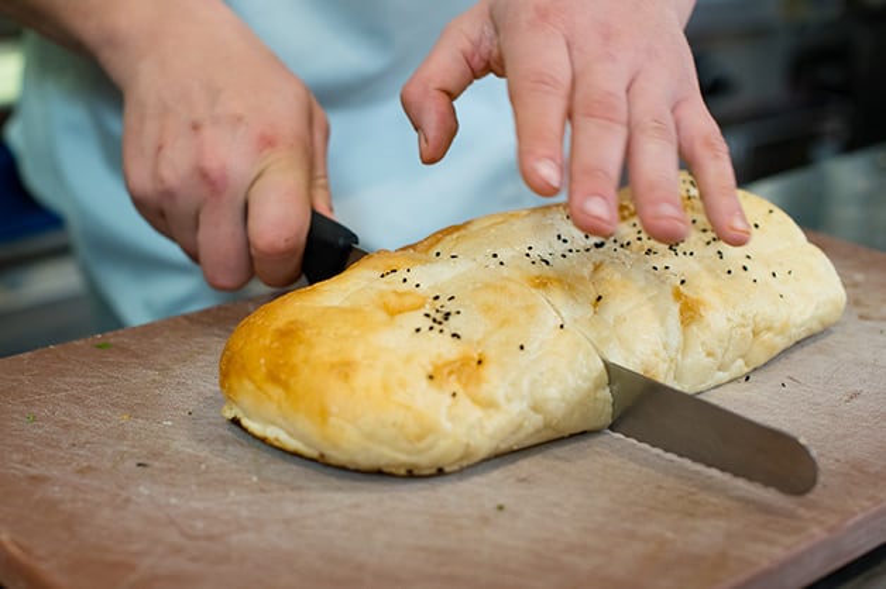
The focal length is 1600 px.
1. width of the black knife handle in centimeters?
3.1 cm.
